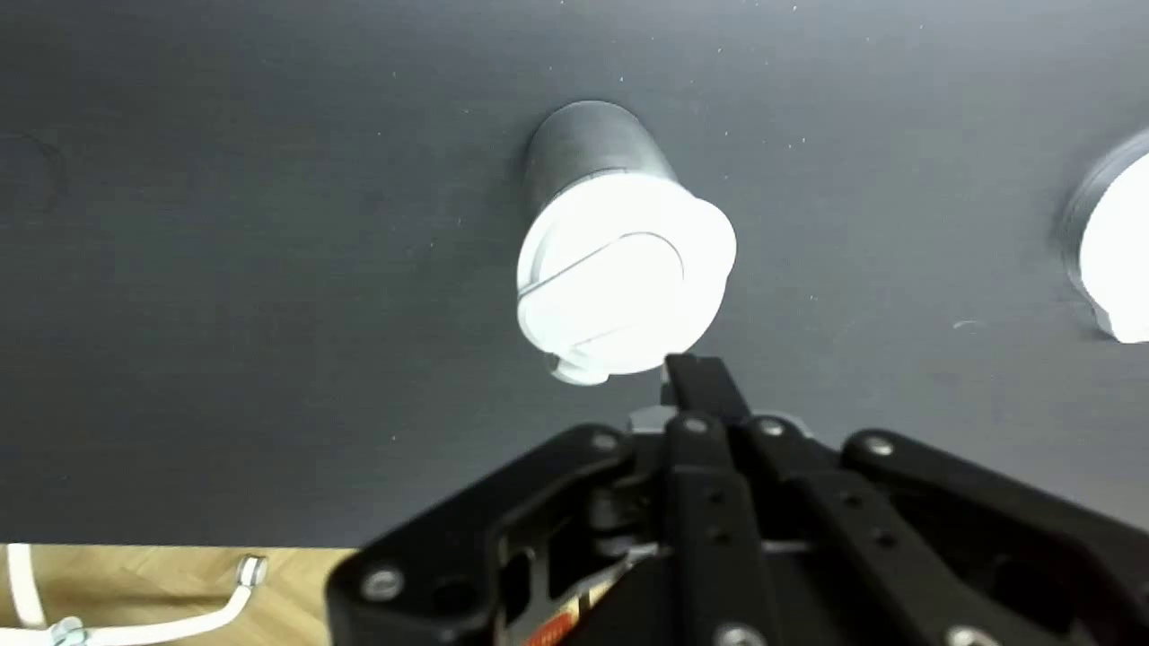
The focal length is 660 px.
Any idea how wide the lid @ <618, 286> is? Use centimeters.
8.6
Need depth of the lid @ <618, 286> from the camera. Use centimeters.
26.6
